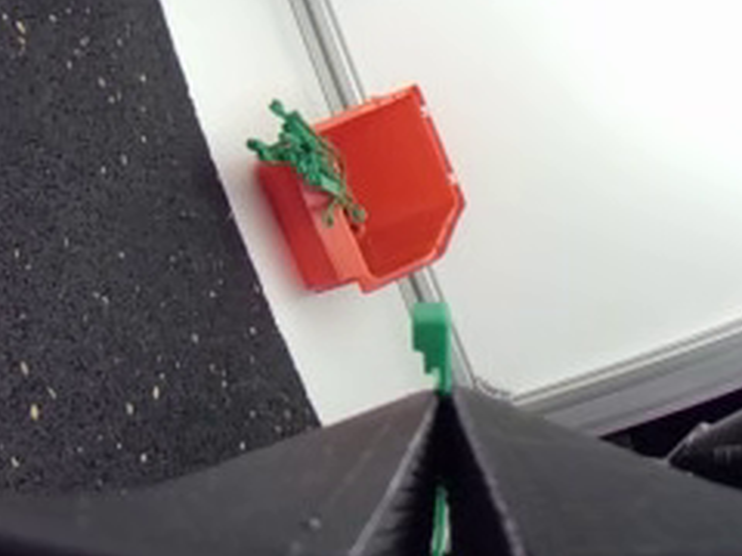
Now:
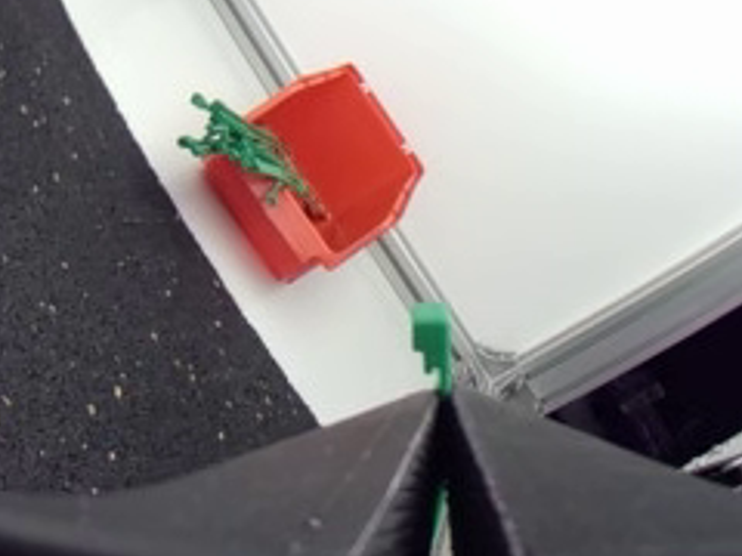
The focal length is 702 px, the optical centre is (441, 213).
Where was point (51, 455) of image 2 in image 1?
[87, 452]
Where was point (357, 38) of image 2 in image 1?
[425, 54]
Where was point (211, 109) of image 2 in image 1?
[287, 117]
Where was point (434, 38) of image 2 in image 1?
[498, 73]
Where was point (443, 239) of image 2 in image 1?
[468, 268]
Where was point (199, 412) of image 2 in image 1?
[226, 420]
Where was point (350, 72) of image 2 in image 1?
[414, 94]
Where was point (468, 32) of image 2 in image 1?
[532, 74]
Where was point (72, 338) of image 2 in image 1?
[120, 332]
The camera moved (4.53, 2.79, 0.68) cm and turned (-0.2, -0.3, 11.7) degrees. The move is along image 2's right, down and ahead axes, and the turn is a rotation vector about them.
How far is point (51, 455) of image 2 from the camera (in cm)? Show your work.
Same point in image 1: (87, 452)
Lens distortion: too large to triangulate
Depth ≈ 27.9 cm
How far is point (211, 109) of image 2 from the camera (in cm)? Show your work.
Same point in image 1: (287, 117)
Lens distortion: too large to triangulate
Depth ≈ 47.1 cm
